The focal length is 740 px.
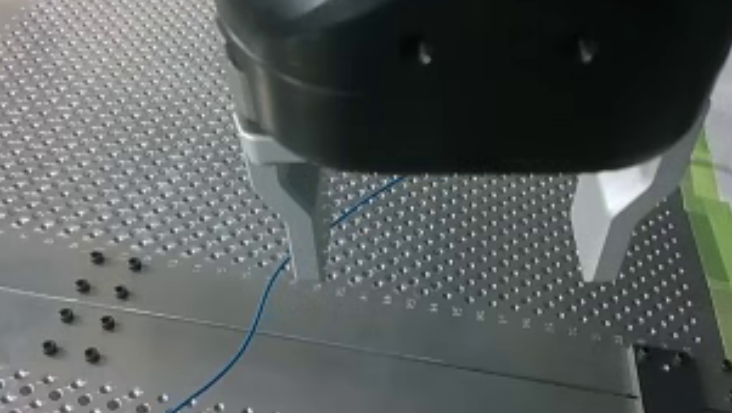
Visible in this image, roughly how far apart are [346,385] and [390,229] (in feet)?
0.57

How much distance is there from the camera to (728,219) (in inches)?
29.48

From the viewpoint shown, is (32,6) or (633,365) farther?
(32,6)

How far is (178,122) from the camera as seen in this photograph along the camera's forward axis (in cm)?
74.4

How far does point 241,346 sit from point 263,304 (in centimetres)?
4.2

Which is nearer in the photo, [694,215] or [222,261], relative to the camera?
[222,261]

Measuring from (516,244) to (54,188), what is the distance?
1.360 ft

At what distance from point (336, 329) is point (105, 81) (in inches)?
15.02

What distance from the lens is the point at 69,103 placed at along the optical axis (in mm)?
743

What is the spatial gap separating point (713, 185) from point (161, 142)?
575 mm

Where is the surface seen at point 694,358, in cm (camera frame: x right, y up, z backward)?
(27.7, -12.8, -60.9)

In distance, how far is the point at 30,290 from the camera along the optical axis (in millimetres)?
576

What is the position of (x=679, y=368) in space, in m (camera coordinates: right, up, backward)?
(0.259, -0.133, -0.596)

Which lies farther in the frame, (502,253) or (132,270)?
(502,253)

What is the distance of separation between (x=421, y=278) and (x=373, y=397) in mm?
129

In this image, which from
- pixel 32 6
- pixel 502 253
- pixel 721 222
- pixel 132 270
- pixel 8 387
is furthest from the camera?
pixel 32 6

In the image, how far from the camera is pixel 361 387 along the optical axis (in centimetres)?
55.0

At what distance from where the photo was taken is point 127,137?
2.357 feet

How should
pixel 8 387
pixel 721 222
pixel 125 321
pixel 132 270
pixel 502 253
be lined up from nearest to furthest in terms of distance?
pixel 8 387
pixel 125 321
pixel 132 270
pixel 502 253
pixel 721 222

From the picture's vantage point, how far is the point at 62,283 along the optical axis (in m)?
0.58

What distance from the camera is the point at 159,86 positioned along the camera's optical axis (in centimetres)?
78.3

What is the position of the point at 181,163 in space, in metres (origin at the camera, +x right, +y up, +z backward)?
(-0.172, 0.039, -0.702)

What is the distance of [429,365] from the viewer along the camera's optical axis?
0.57 metres
